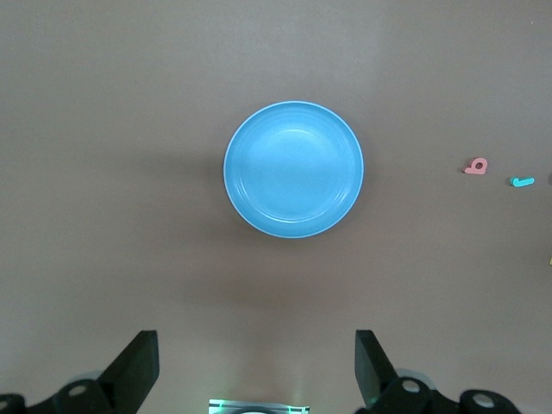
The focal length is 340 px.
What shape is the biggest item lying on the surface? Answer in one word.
Round
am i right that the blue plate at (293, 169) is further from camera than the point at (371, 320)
no
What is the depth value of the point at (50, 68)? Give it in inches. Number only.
17.4
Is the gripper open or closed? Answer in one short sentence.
The gripper is open, with its two fingers wide apart.
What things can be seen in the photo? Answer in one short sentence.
There is a blue plate, a small pink piece, a small turquoise piece, two black gripper fingers and part of a teal-edged object at the bottom.
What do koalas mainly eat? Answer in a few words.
Eucalyptus leaves
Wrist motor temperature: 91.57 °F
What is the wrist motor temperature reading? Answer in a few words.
91.57 °F
